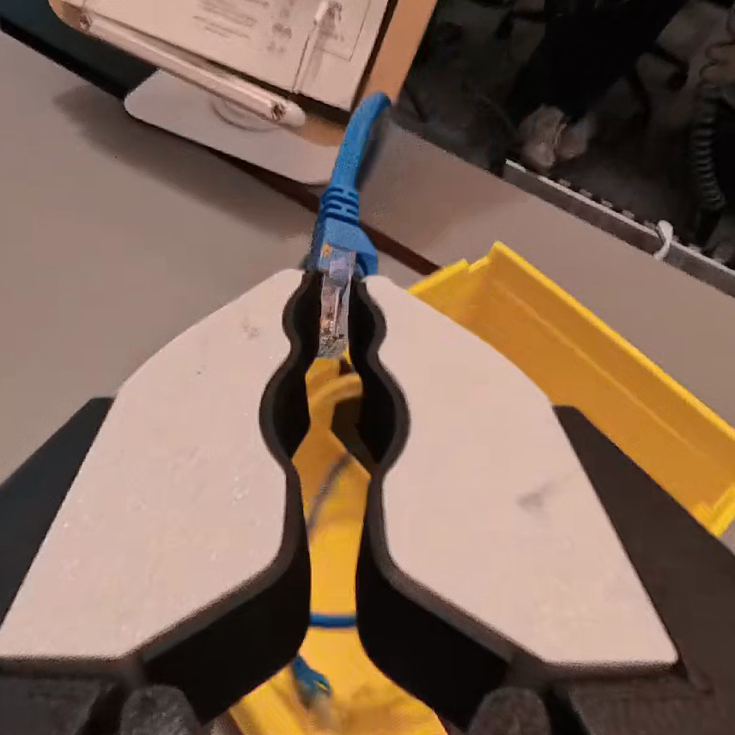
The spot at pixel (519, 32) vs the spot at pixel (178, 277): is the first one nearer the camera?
No.
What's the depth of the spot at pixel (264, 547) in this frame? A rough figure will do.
The camera is 8 centimetres from the spot at pixel (264, 547).
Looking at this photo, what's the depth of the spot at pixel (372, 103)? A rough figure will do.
About 19 centimetres.
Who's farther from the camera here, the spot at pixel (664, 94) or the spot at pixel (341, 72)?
The spot at pixel (664, 94) is the farther one.
